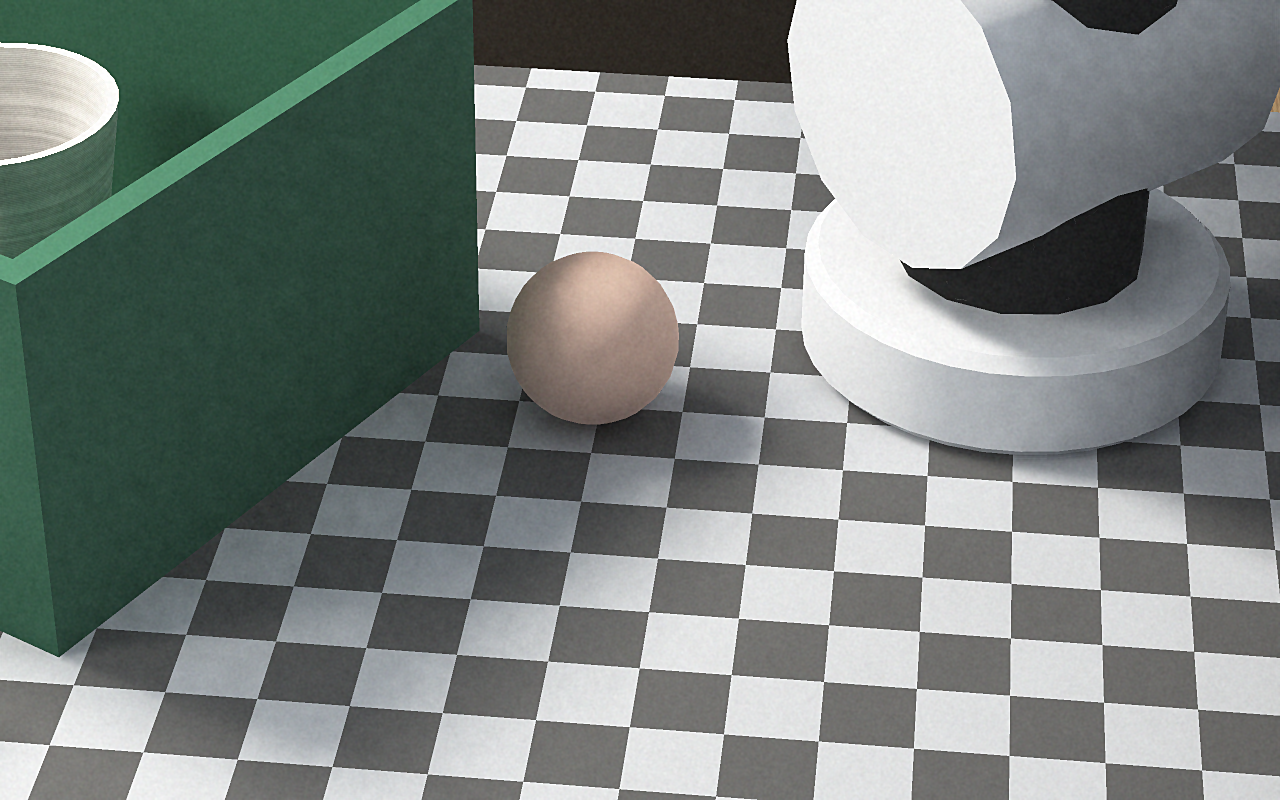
The surface at (784, 5) sits deeper in the scene than the ball at (592, 338), by 20.0 inches.
Looking through the camera, the surface at (481, 130) is about 43.9 inches away.
The surface at (445, 9) appears at a camera distance of 36.6 inches.
From the viewpoint of this photo, the surface at (832, 71) is 36.9 inches away.
The range from the camera to the surface at (32, 41) is 41.1 inches.
Relative to the camera, the surface at (181, 68) sits at a depth of 39.8 inches.
The z-distance from the camera to the surface at (433, 253) is 38.0 inches.
A string stretched from the surface at (32, 41) to the ball at (592, 338) would measure 9.5 inches.
